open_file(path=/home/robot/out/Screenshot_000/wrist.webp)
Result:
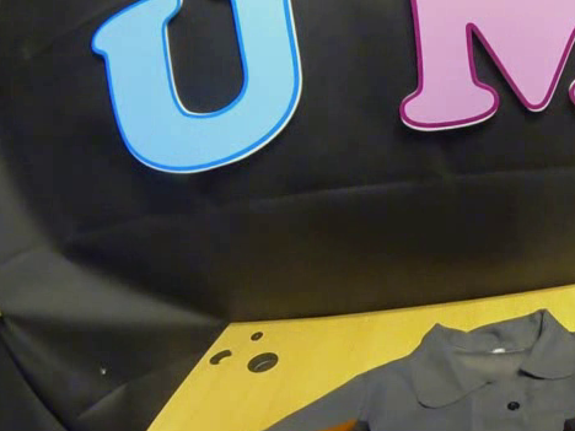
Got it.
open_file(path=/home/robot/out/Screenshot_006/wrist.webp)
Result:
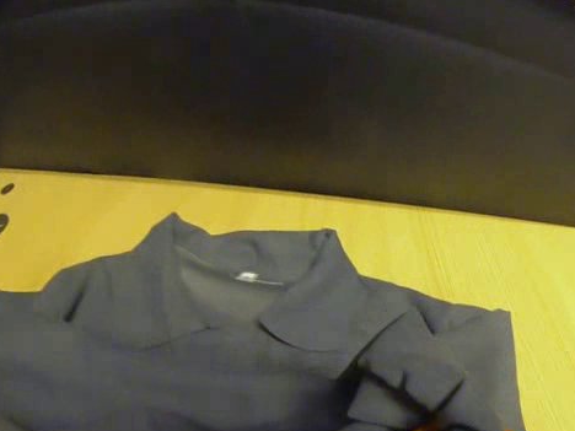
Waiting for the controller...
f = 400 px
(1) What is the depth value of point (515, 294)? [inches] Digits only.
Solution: 13.3
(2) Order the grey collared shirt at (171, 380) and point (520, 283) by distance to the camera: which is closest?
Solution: grey collared shirt at (171, 380)
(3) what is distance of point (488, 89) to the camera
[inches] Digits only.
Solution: 11.8
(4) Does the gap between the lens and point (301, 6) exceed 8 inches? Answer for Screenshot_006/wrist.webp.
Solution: Yes
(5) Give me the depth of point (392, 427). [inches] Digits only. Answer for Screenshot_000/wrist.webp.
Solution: 13.7
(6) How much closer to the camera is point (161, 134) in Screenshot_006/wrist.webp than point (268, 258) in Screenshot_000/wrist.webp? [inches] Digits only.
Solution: 9.0
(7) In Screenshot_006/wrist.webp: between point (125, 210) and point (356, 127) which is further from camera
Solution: point (125, 210)
